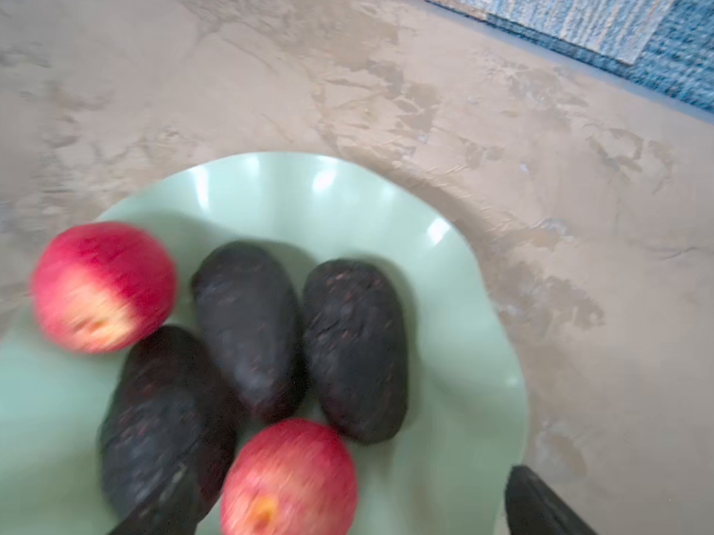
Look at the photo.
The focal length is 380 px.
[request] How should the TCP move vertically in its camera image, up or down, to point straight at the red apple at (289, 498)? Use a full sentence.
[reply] To be aimed dead at the red apple at (289, 498), I should move in my camera view down.
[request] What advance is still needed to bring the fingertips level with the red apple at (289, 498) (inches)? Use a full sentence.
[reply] Ignoring sideways offset, the red apple at (289, 498) is ahead of the fingertips along the tool axis by 1.4 inches.
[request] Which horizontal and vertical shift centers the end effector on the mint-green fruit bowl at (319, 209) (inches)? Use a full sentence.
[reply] The planar move that aligns the end effector with the mint-green fruit bowl at (319, 209) is 0.6 inches to the left and 1.0 inches up.
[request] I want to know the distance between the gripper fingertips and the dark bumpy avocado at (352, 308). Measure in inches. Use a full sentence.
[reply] The separation between the fingertips and the dark bumpy avocado at (352, 308) measures 3.7 inches.
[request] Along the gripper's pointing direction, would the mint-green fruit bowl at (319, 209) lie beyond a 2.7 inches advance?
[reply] yes
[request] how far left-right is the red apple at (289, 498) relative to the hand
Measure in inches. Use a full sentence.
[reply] The side-to-side move that centers the gripper on the red apple at (289, 498) is 0.9 inches to the left.
